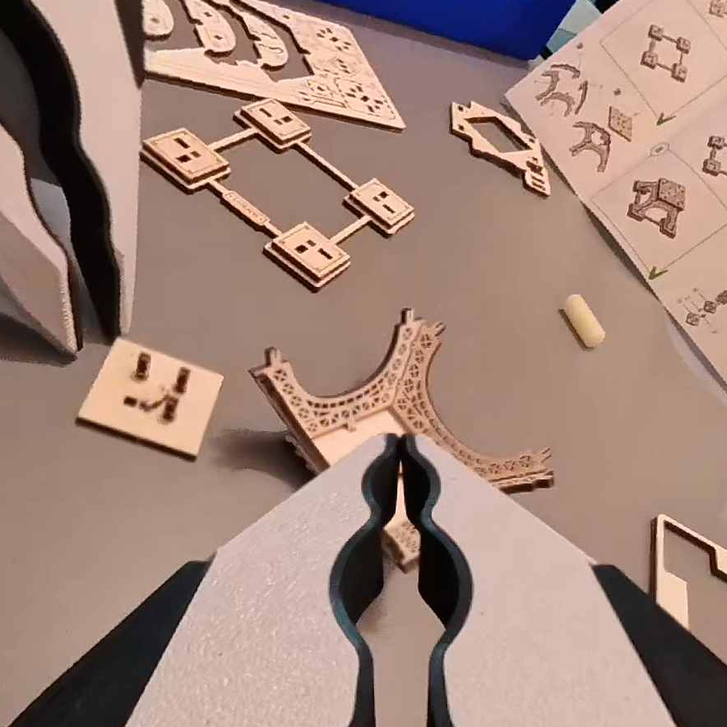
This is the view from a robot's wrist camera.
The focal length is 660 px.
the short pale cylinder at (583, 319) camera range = 30.9cm.
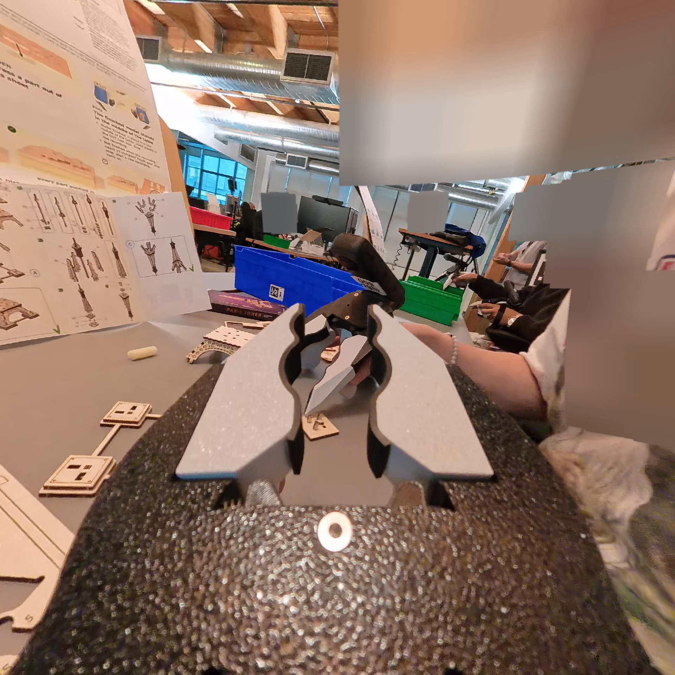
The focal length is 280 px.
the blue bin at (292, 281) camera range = 60.9cm.
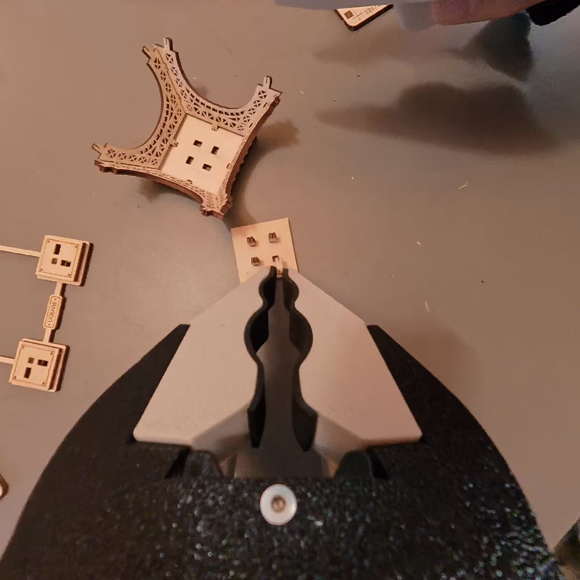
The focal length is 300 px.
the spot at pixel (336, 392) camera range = 7.4cm.
